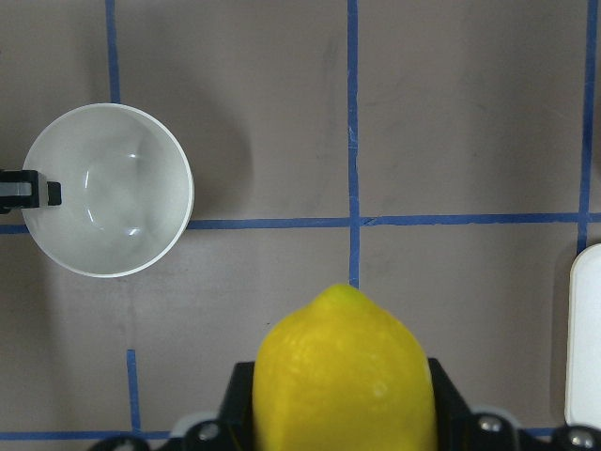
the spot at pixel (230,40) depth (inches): 17
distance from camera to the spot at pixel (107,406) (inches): 19
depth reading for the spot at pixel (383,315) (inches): 5
